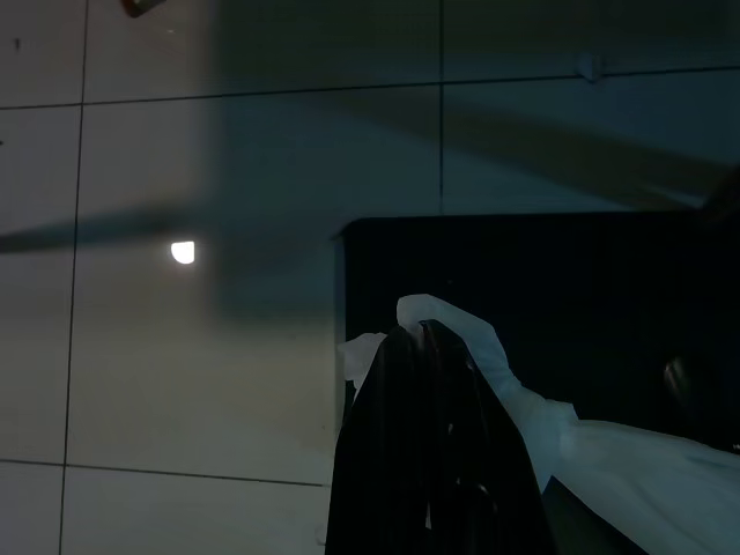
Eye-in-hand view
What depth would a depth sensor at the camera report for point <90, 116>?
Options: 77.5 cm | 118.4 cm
77.5 cm
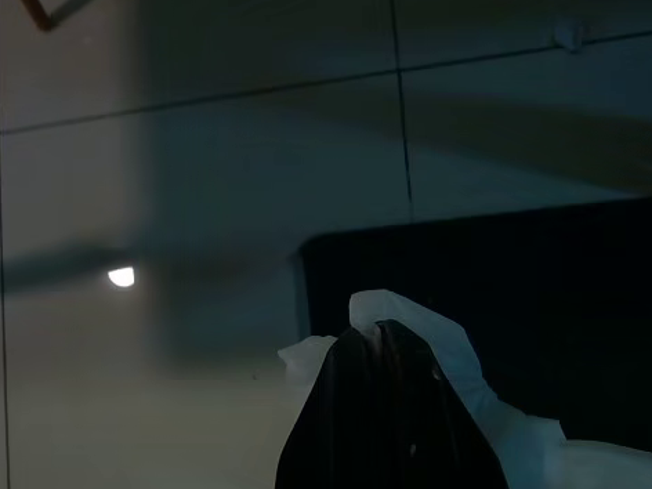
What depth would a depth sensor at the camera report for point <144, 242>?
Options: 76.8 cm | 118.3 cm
76.8 cm
